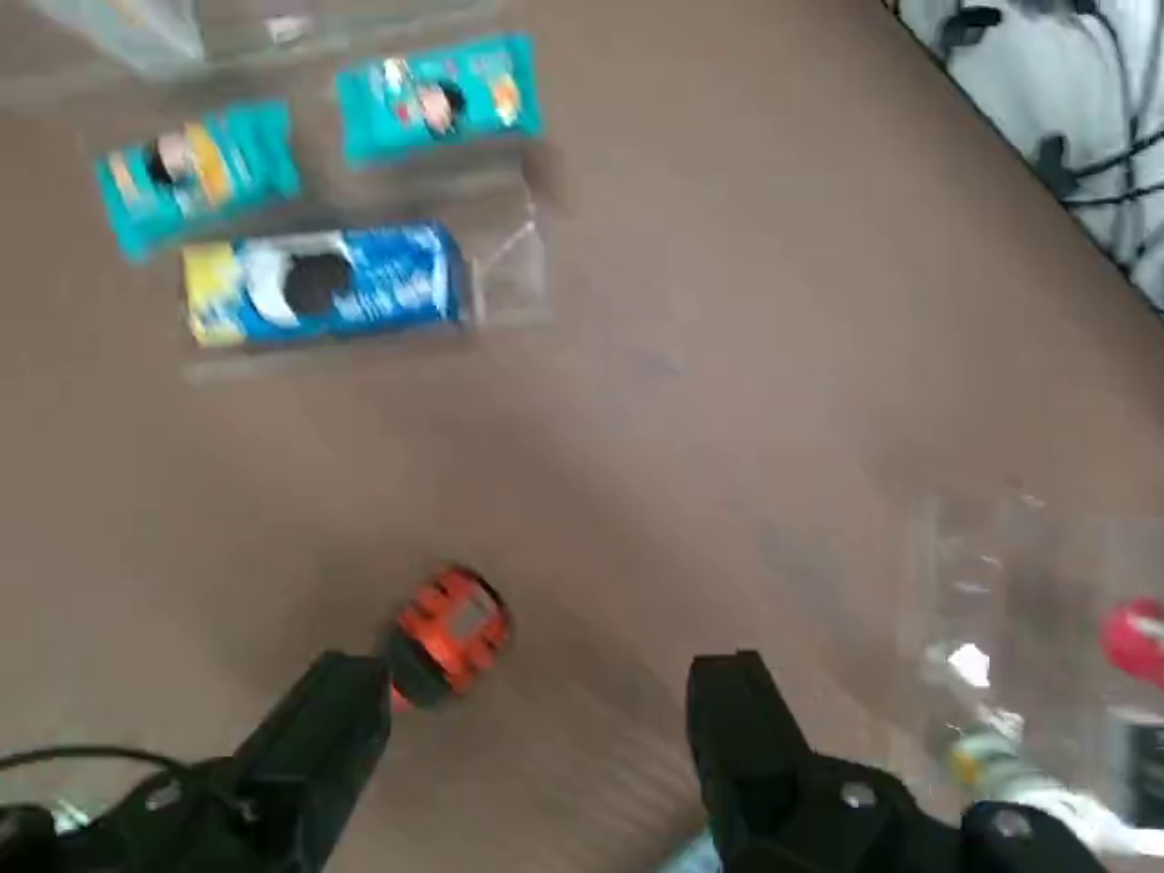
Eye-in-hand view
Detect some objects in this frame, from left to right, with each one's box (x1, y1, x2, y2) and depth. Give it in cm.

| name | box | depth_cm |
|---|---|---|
| blue cookie package | [95, 102, 302, 262] | 42.1 |
| blue cookie package | [184, 222, 464, 347] | 46.8 |
| clear plastic container | [184, 162, 549, 382] | 54.0 |
| blue cookie package | [336, 33, 542, 166] | 41.5 |
| orange and black toy | [384, 566, 511, 711] | 51.1 |
| clear plastic container | [897, 498, 1164, 855] | 55.6 |

